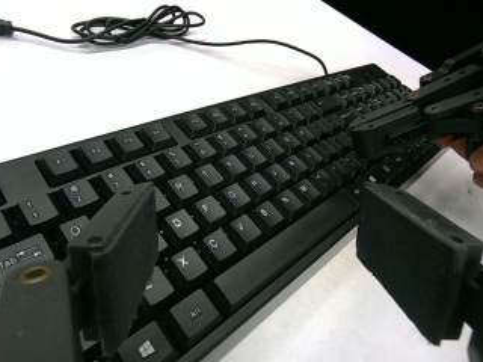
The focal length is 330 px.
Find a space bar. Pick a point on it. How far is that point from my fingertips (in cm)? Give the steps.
Where the fingertips would meet: pixel (260, 202), depth ≈ 11.4 cm
Space bar: pixel (246, 278), depth ≈ 15.7 cm
Ahead = object depth - fingertip depth = 15.7 - 11.4 = 4.3 cm
Right of the fingertips ≈ -0.3 cm
Down from the fingertips ≈ 3.9 cm
Straight-line distance = sqrt(ahead^2 + right^2 + down^2) = sqrt(4.3^2 + (-0.3)^2 + 3.9^2) = 5.8 cm
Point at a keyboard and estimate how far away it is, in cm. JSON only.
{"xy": [251, 165], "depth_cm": 20.8}
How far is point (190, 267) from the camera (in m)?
0.150
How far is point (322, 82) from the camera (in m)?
0.313
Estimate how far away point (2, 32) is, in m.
0.251
